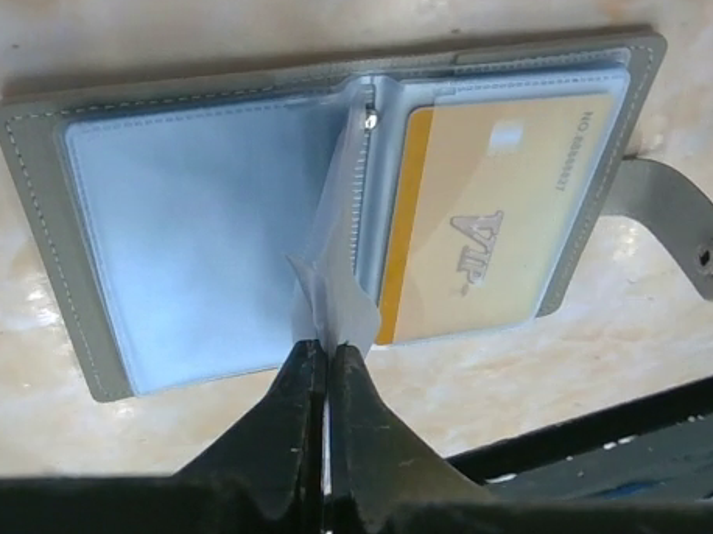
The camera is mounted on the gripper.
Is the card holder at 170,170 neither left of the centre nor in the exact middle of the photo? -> no
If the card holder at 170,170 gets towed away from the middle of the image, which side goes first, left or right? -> left
